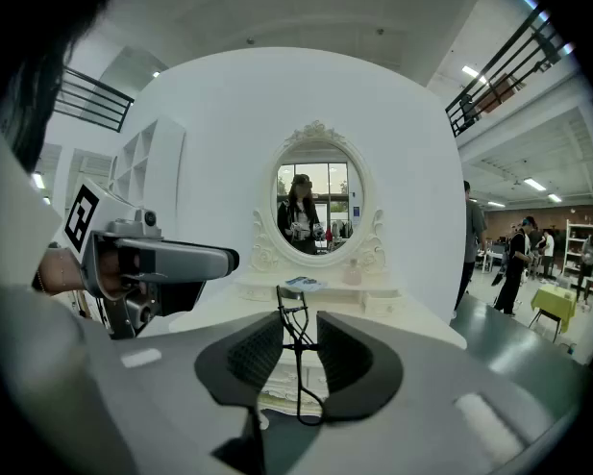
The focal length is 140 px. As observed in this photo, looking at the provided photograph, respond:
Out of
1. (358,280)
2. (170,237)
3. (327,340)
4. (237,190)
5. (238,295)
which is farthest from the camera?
(170,237)

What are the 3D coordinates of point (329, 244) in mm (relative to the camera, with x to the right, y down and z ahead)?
(159, 35, 695)

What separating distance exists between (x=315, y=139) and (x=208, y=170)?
0.681 metres

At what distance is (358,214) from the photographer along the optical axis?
657 millimetres

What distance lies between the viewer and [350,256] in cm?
64.7

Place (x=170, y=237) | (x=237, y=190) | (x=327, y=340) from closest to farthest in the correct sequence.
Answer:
(x=327, y=340), (x=237, y=190), (x=170, y=237)

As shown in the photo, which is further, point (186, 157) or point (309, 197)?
point (186, 157)

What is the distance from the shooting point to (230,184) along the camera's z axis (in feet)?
2.508

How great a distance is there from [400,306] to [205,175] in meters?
1.230

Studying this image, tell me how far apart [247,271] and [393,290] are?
69.2 cm

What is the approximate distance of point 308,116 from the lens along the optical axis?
63.3 cm

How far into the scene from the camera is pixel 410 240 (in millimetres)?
604

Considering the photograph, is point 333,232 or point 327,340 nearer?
point 327,340

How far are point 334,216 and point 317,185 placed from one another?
0.180 meters

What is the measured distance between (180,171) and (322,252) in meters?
1.158

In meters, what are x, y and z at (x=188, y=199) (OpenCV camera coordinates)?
(-0.740, -0.263, 0.859)

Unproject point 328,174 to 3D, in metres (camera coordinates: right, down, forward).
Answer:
(0.156, -0.313, 0.679)

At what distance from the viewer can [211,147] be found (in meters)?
0.794

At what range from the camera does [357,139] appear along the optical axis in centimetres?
60.0

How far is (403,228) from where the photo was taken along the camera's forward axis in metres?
0.605

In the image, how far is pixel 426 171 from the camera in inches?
22.36

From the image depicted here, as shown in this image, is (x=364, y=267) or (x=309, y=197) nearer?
(x=364, y=267)

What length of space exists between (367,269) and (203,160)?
3.884 feet
